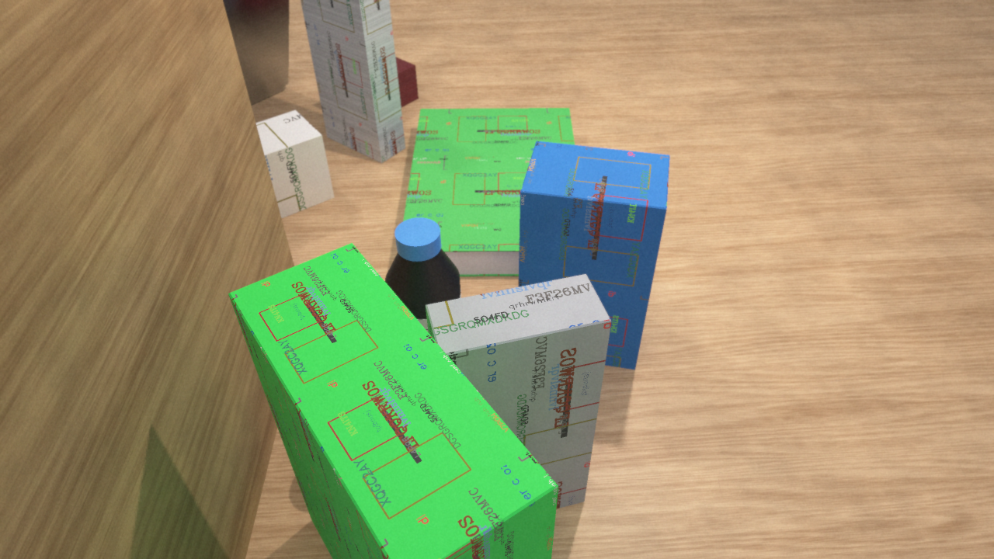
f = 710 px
### Can you estimate how far the spot at pixel (788, 5) is from the box at (596, 230)?
~809mm

### Can you estimate how far the spot at pixel (109, 103) is from the spot at pixel (431, 181)?
~412mm

### Can you estimate how far the spot at pixel (824, 383) is from the spot at pixel (771, 211)?
~219mm

### Can you estimate how far the spot at pixel (249, 42) is from the spot at pixel (245, 542)?
~564mm

### What's the distance from my viewpoint to the spot at pixel (249, 42)?
~795mm

